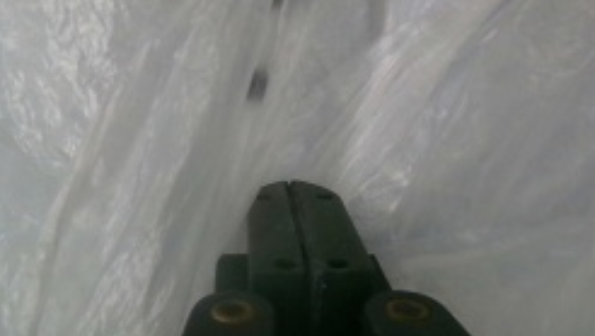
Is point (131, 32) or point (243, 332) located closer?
point (243, 332)

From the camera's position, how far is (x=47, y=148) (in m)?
0.110

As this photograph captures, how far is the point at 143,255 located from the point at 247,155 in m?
0.031

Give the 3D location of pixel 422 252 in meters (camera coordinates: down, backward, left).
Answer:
(0.018, -0.114, -0.026)

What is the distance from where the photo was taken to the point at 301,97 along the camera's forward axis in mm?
113

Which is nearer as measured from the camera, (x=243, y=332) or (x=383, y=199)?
(x=243, y=332)

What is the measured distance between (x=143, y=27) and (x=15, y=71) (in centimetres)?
3.2

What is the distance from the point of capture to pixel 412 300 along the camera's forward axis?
0.246ft

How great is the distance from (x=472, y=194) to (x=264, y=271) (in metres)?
0.054

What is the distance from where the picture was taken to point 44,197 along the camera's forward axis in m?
0.109

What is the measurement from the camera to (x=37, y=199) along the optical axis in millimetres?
109

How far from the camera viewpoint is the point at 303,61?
0.370 ft

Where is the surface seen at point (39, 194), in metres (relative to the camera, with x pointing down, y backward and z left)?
(0.006, -0.109, 0.057)

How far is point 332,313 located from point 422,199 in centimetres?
4.3

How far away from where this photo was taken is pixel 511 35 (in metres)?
0.110

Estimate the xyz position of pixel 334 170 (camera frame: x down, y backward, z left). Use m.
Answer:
(0.001, -0.113, -0.008)

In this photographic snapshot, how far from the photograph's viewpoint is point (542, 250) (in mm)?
109

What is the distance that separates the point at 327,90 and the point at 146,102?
0.127 feet

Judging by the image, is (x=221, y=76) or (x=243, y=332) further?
(x=221, y=76)

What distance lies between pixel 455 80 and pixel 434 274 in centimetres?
4.0

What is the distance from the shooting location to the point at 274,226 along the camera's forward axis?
0.297 feet
